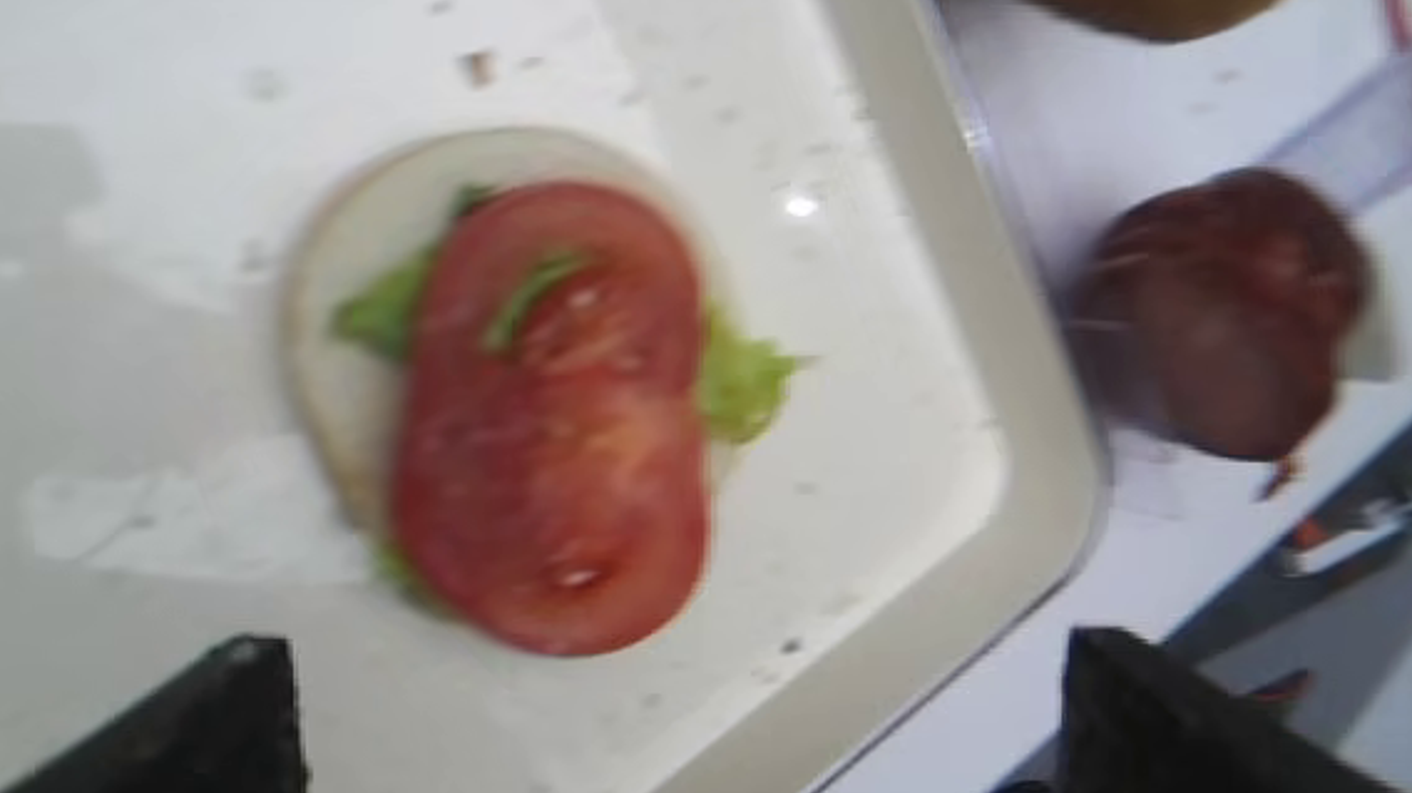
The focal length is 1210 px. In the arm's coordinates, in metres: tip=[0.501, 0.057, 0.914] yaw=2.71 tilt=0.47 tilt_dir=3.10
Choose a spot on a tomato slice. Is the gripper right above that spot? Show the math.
Tomato slice: pixel (548, 500)
Spot straight below the gripper: (418, 485)
Offset right in the image ≈ 0.024 m
Offset up in the image ≈ -0.006 m
Image right, in the arm's axes = (cos(yaw), sin(yaw)) = (cos(2.71), sin(2.71)) = (-0.908, 0.418)
Image up, in the arm's axes = (-sin(yaw), cos(yaw)) = (-0.418, -0.908)
Move = offset right × image right + offset up × image up = 0.024 × (-0.908, 0.418) + (-0.006) × (-0.418, -0.908) = (-0.019, 0.015) m
New position = tip + move = (0.501, 0.057) + (-0.019, 0.015) = (0.482, 0.072) m
Length of the move = √((-0.019)² + 0.015²) = 0.024 m
Lined up (within 0.02 m)? 0.024 ≥ 0.02, so no
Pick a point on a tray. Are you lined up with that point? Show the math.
Tray: pixel (128, 90)
Spot straight below the gripper: (418, 485)
Offset right in the image ≈ -0.040 m
Offset up in the image ≈ 0.068 m
Image right, in the arm's axes = (cos(yaw), sin(yaw)) = (cos(2.71), sin(2.71)) = (-0.908, 0.418)
Image up, in the arm's axes = (-sin(yaw), cos(yaw)) = (-0.418, -0.908)
Move = offset right × image right + offset up × image up = -0.040 × (-0.908, 0.418) + 0.068 × (-0.418, -0.908) = (0.008, -0.078) m
New position = tip + move = (0.501, 0.057) + (0.008, -0.078) = (0.509, -0.021) m
Length of the move = √(0.008² + (-0.078)²) = 0.078 m
Lined up (within 0.02 m)? 0.078 ≥ 0.02, so no
